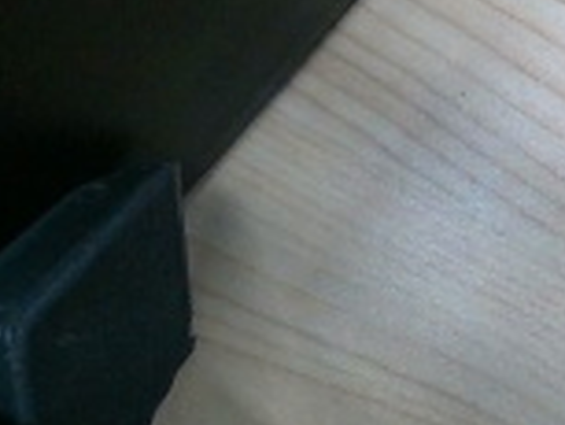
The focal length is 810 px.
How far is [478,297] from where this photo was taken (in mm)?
101

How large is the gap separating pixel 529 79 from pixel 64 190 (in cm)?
6.8

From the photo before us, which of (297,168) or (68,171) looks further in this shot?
(297,168)

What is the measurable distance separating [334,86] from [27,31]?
0.178 feet

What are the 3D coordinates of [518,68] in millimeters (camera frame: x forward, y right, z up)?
(115, 35, 21)

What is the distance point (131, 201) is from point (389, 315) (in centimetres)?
4.0

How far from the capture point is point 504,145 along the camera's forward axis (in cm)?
11.0

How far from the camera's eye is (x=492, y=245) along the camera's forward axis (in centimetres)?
10.4

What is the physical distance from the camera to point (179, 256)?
8.6 centimetres

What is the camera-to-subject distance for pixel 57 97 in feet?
0.26

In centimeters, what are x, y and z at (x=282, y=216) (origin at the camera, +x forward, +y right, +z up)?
(11.1, 0.1, 0.0)

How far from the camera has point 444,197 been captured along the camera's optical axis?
0.11 metres

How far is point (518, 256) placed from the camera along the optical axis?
0.337 feet

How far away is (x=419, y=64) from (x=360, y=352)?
0.04 metres

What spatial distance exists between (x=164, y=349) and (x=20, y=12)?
34mm

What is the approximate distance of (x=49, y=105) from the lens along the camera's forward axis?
0.264 feet

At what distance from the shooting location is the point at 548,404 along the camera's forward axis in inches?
3.71

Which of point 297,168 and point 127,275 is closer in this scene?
point 127,275

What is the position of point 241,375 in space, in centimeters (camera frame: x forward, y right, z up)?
(10.2, -0.4, -2.0)

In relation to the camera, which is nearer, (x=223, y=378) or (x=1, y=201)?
(x=1, y=201)
